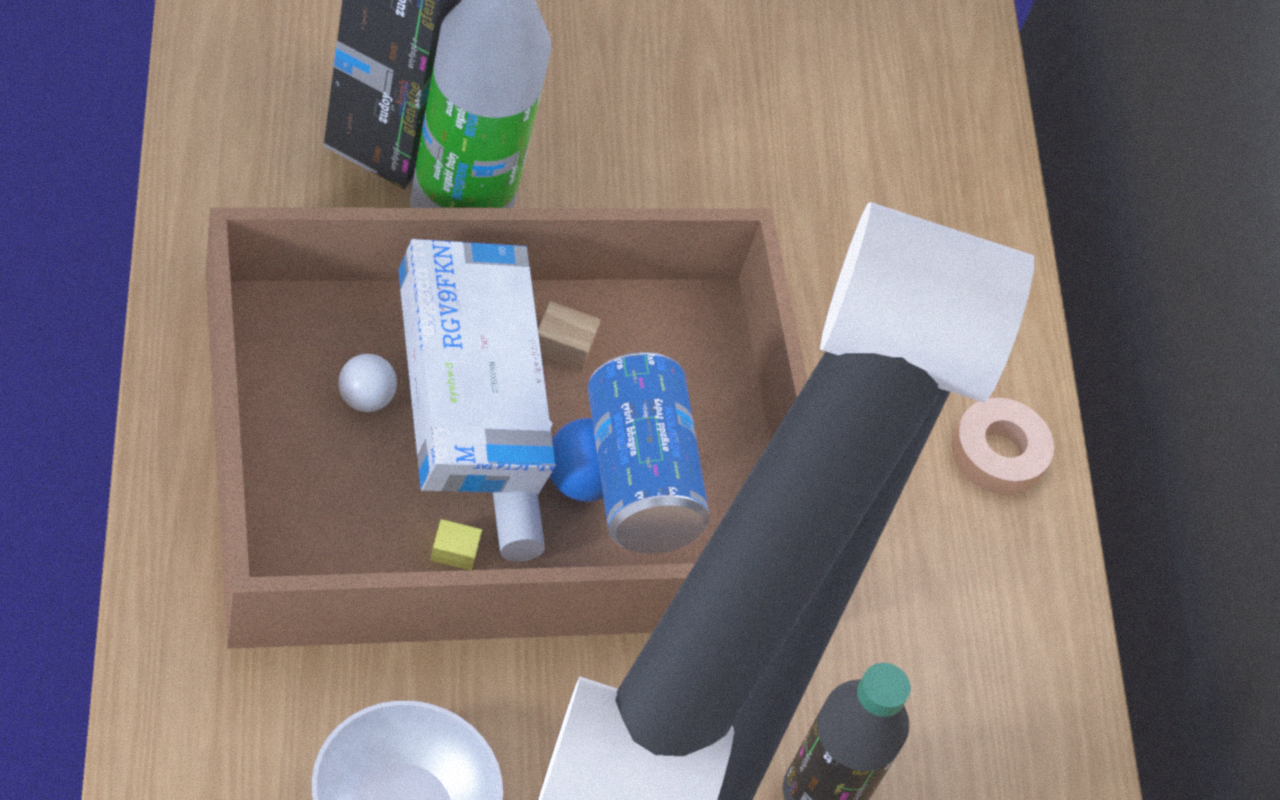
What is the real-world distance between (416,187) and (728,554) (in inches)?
30.78

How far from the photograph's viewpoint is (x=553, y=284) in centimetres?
181.9

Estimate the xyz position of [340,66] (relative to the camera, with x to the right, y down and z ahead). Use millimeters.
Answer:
(-213, -237, 1775)

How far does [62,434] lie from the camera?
242.1cm

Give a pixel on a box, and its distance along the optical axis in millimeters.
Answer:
(475, 368), 1676 millimeters

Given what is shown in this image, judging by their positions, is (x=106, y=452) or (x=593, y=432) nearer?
(x=593, y=432)

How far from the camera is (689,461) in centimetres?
162.0

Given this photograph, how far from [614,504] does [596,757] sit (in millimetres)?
520

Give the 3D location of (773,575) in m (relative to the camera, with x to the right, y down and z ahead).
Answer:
(0.058, 0.076, 1.078)

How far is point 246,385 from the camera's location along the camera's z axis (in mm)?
1722

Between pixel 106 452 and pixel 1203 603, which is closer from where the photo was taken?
pixel 1203 603

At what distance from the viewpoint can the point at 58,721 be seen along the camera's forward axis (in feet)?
7.406

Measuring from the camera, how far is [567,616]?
64.61 inches

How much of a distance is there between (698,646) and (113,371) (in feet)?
4.900

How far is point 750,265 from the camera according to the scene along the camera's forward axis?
1.822 metres

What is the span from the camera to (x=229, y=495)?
1.589 meters

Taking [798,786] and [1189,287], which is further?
[1189,287]

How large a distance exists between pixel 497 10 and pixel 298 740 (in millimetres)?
491
